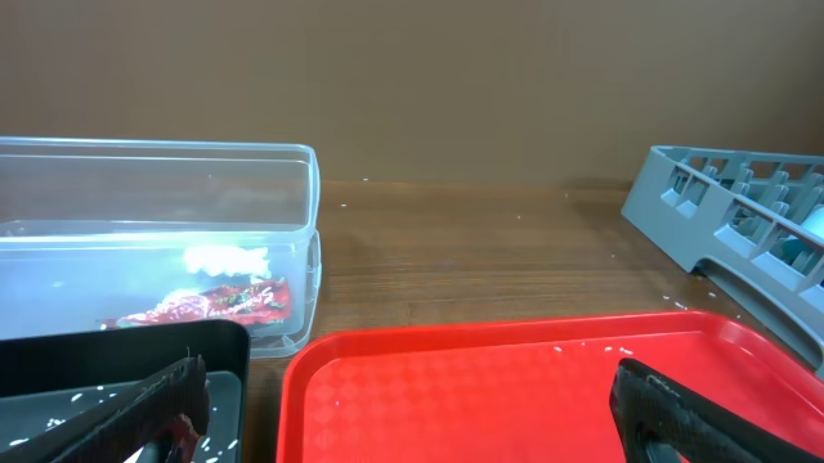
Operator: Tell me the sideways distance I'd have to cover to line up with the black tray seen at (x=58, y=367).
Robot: 0.225 meters left.
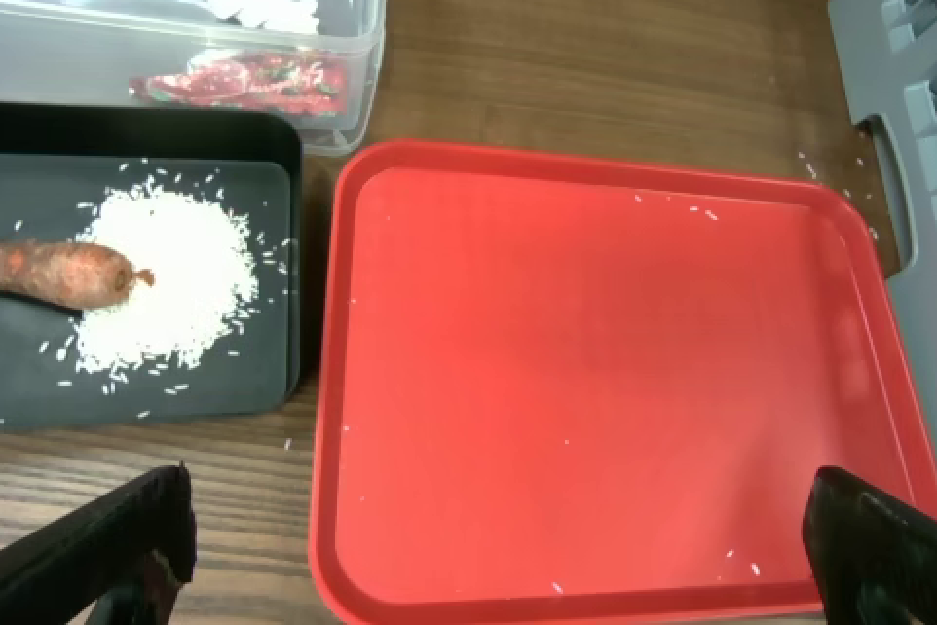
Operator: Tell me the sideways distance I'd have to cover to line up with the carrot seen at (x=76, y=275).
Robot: 0.223 meters left.
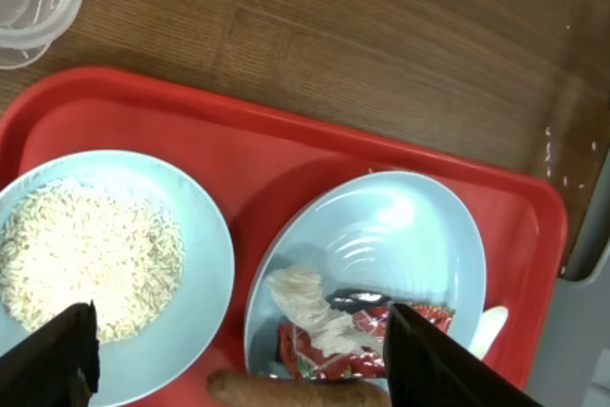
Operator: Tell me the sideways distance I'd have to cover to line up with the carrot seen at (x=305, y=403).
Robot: 0.035 meters right.
